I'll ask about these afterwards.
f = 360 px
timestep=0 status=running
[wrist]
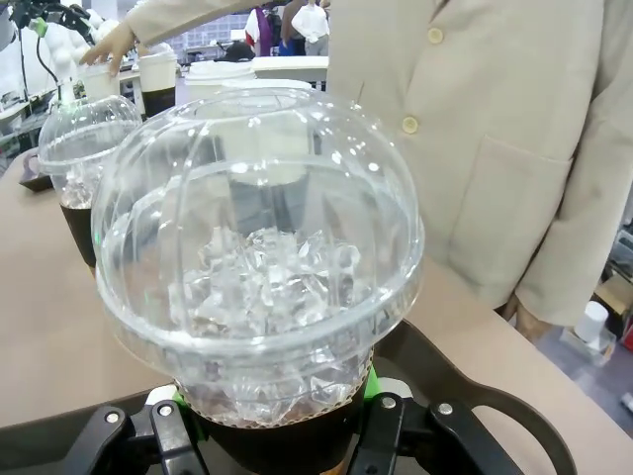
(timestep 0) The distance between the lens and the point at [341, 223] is 90 mm.
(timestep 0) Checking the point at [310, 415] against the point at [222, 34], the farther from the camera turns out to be the point at [222, 34].
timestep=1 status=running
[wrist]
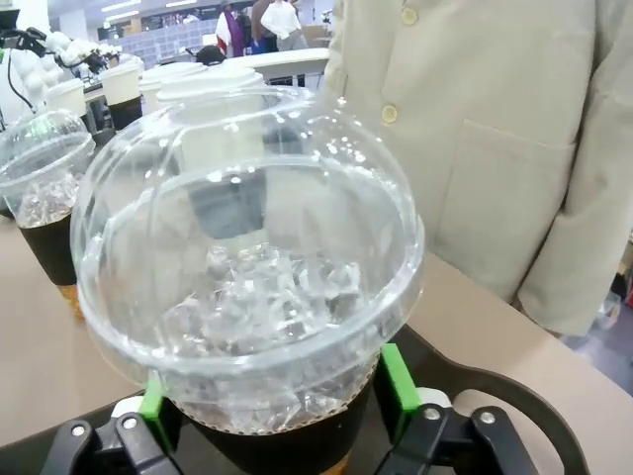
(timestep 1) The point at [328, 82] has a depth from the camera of 420 mm.
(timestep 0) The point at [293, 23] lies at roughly 4471 mm from the camera.
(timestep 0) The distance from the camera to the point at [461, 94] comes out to 325 mm.
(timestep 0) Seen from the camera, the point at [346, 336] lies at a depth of 82 mm.
